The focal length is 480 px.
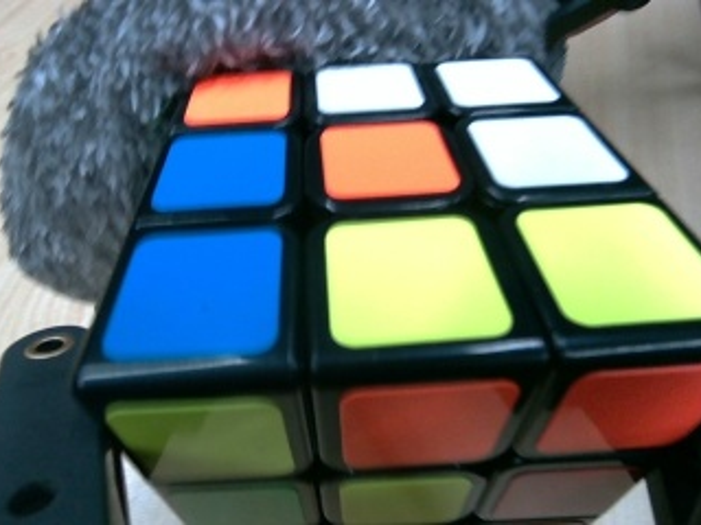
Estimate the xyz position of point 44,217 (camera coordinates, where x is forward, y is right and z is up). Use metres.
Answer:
(0.094, -0.062, 0.009)

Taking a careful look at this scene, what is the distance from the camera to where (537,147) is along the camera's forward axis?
0.231 feet

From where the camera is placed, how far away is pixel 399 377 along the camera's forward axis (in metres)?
0.049

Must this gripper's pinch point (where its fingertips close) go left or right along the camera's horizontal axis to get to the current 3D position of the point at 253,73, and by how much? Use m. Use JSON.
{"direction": "left", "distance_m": 0.023}

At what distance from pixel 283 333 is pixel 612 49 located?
0.991 feet

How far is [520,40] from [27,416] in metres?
0.111

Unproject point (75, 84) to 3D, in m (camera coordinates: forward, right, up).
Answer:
(0.086, -0.051, 0.033)

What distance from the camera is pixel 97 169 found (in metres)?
0.089

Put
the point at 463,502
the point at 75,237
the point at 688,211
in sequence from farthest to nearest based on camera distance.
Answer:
the point at 688,211
the point at 75,237
the point at 463,502

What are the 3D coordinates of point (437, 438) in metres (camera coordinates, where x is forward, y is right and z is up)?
(0.059, 0.011, -0.022)

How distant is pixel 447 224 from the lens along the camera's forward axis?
0.204ft

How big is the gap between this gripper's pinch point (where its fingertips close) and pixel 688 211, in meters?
0.171

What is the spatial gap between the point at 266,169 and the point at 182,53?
3.2cm

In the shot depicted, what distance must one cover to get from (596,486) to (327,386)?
50 mm

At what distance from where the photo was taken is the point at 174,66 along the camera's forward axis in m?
0.083

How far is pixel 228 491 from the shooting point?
0.224ft

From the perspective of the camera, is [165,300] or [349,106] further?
[349,106]

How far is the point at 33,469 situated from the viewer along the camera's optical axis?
51 mm

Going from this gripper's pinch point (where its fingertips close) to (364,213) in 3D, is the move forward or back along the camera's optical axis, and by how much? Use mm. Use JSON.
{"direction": "back", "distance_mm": 49}

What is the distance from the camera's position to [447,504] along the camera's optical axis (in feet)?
0.246

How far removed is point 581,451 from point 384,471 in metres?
0.026

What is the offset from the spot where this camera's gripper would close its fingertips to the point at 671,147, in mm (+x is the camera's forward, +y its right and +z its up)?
(118, 146, 56)

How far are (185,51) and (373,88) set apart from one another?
3.4cm

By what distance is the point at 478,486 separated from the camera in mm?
71

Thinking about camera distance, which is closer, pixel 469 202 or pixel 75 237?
pixel 469 202

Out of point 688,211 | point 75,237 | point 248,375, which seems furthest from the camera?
point 688,211
